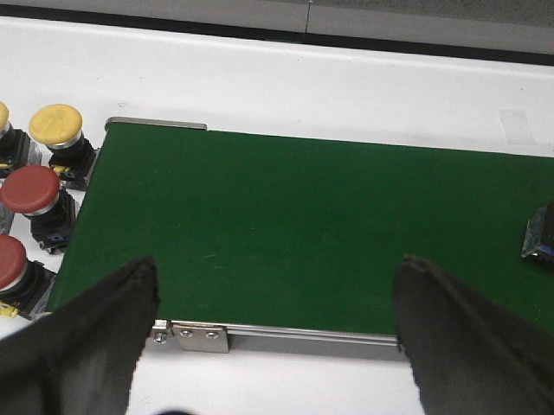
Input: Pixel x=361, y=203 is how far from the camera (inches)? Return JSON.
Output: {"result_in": 12.1}
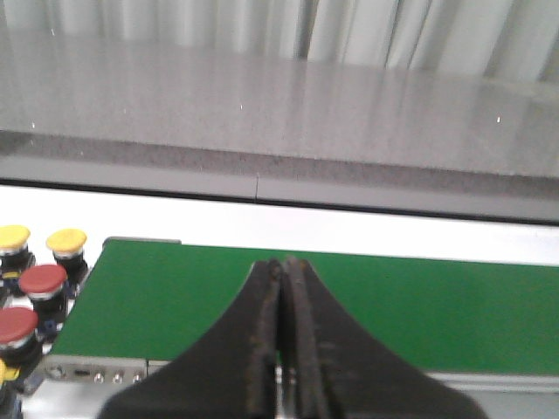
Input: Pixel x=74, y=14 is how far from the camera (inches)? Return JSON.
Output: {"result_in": 39.1}
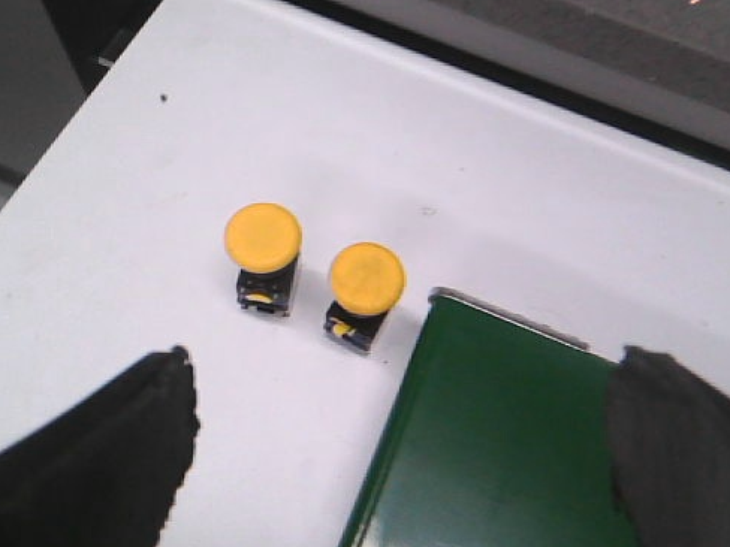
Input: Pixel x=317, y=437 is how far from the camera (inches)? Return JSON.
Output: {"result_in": 15.8}
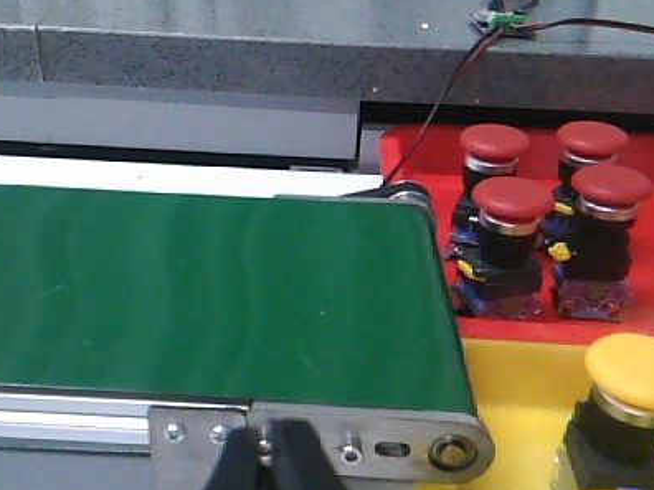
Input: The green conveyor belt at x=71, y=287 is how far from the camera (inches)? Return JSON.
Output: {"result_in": 12.5}
